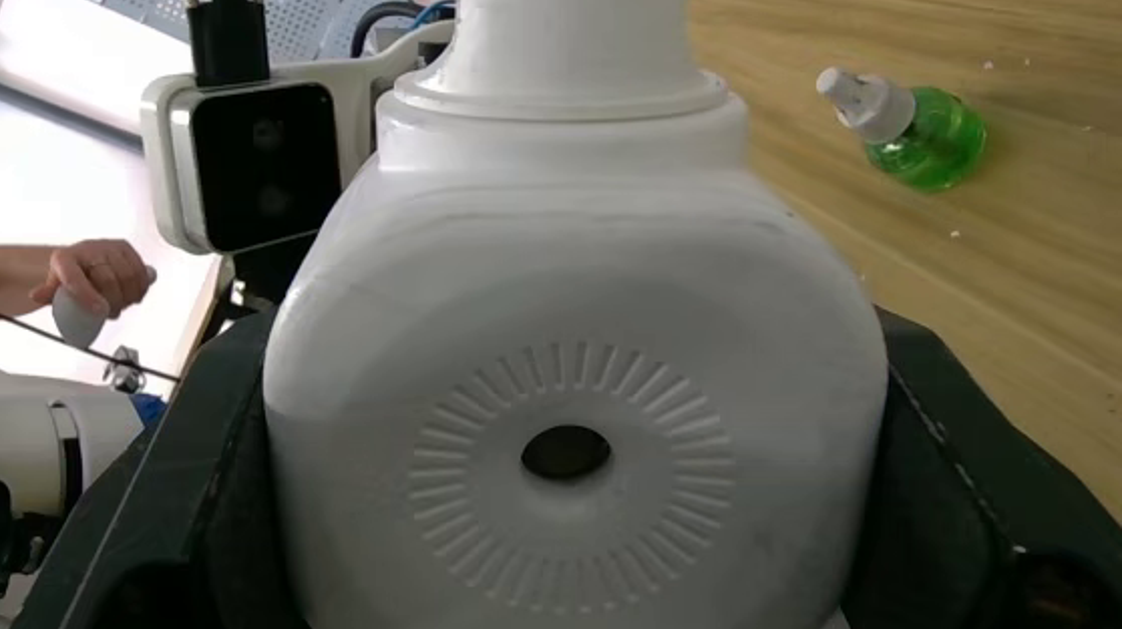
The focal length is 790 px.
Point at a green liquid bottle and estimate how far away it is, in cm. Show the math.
Location: (923, 133)
Edges: (841, 122), (981, 149)
Size in pixels = √((981 − 841)² + (149 − 122)²) = 143 px
Physical size ≈ 6.4 cm
Distance from the camera = focal length × physical size / size in pixels = 790 × 6.4 / 143 = 35.4 cm
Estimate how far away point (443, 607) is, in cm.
7.4
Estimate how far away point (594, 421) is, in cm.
7.0
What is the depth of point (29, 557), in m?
0.290
